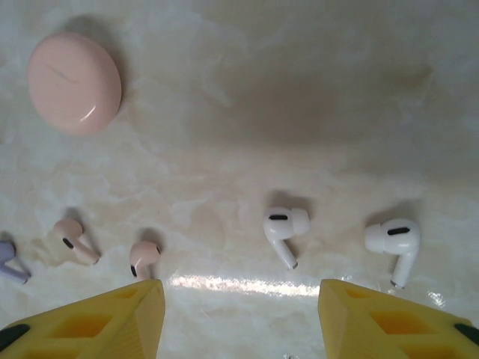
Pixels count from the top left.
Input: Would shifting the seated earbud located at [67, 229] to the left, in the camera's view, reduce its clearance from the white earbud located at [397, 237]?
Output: no
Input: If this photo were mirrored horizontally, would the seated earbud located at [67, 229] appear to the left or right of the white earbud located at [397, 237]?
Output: right
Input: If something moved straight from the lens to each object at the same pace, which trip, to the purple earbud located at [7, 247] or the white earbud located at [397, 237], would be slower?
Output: the purple earbud
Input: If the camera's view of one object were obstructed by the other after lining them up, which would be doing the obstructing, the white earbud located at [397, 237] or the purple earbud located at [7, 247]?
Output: the white earbud
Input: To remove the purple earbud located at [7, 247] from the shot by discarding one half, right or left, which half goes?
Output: left
